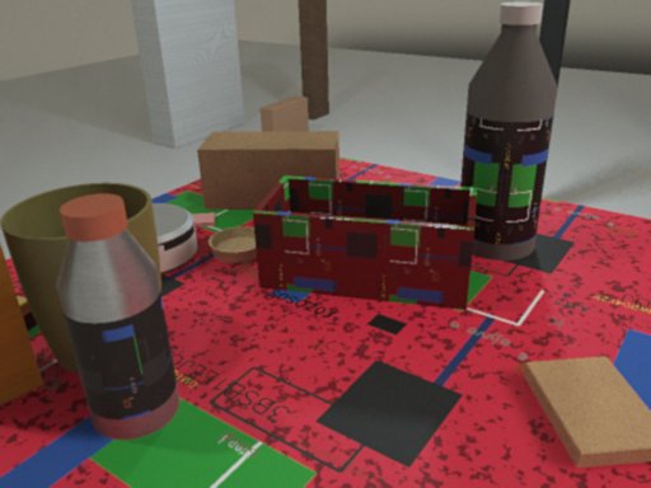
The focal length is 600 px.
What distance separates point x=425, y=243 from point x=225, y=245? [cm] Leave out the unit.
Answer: 19.8
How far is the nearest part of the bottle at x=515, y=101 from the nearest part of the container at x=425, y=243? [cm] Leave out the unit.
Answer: 0.9
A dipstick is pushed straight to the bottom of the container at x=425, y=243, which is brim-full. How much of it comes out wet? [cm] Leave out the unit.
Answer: 6.1
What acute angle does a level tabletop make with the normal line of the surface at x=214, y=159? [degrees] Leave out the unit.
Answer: 0
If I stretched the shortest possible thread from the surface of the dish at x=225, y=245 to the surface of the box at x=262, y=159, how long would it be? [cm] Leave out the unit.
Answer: 6.6
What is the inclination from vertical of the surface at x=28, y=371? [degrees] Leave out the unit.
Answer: 0
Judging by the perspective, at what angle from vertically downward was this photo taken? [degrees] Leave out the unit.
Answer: 63
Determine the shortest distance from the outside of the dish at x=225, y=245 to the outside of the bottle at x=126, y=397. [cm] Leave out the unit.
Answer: 15.4
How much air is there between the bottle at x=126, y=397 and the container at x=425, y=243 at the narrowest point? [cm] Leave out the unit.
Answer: 12.4
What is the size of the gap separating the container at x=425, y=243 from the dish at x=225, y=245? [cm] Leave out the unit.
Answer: 1.4
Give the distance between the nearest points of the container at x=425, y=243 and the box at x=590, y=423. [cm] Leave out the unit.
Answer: 7.8
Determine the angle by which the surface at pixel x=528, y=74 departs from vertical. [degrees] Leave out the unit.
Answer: 28
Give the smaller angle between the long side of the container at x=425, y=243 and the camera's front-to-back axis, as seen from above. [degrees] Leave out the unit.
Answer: 75
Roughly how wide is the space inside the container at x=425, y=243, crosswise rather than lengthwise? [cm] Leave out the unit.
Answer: 6.9
